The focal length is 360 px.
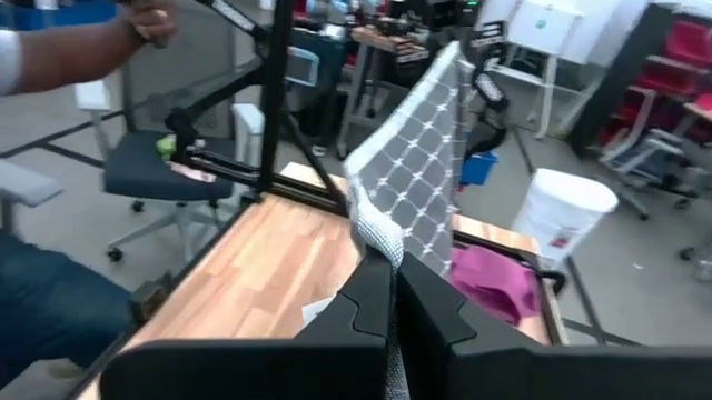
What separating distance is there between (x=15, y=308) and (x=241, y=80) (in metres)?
0.715

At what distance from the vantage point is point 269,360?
34 mm

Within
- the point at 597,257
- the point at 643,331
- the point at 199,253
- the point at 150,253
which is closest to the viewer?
the point at 199,253

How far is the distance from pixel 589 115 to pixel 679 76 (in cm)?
69.0

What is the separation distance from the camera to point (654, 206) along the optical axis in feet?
11.965

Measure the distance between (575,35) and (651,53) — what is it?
611 mm

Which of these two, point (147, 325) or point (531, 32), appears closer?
point (147, 325)

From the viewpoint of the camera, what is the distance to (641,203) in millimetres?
3421

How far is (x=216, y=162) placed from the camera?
0.850 meters

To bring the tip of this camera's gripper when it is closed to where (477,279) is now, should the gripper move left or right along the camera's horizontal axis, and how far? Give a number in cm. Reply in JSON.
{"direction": "right", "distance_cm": 21.8}

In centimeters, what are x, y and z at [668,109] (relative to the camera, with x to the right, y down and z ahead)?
(279.3, -83.6, 319.2)

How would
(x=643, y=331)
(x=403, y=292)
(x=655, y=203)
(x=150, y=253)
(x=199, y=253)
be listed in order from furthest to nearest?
(x=655, y=203), (x=643, y=331), (x=150, y=253), (x=199, y=253), (x=403, y=292)

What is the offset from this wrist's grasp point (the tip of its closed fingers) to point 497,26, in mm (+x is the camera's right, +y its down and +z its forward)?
(220, -310, 479)

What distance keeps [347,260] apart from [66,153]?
2.331 meters

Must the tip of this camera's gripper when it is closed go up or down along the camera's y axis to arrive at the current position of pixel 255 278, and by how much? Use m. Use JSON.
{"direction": "down", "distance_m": 0.118}

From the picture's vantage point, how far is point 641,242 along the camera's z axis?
9.850ft

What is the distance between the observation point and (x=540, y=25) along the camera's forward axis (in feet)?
9.910

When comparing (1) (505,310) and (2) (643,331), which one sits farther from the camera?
(2) (643,331)

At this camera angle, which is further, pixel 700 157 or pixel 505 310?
pixel 700 157

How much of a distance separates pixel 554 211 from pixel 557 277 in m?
1.391

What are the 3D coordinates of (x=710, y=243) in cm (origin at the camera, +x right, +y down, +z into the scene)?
(284.2, 33.9, 286.3)

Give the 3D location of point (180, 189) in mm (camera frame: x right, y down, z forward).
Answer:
(-652, -46, 1305)

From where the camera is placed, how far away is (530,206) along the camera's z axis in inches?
86.70

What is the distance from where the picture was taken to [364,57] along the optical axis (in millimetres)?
2099

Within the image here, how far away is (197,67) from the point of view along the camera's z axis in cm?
149.6

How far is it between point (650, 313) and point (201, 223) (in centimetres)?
280.4

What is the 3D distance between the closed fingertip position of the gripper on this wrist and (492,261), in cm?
65.5
